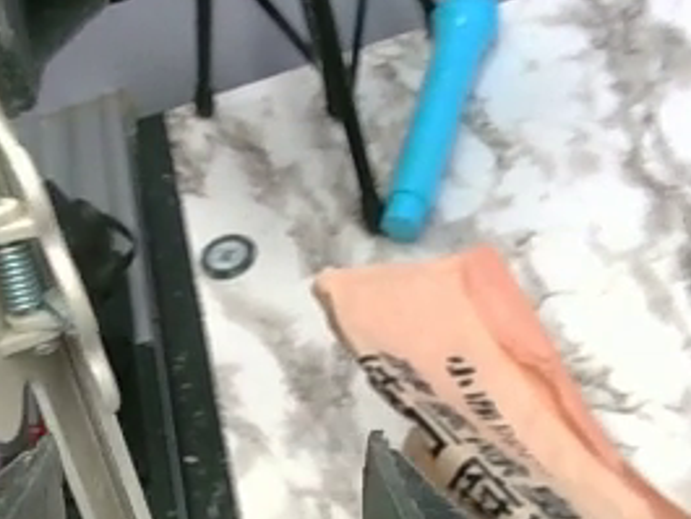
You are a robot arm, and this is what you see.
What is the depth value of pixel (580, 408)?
47 centimeters
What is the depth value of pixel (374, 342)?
42 centimeters
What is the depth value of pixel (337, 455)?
59 centimeters
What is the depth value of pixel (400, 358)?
43 centimeters
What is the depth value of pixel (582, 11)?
82 centimeters
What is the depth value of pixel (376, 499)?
13 centimeters
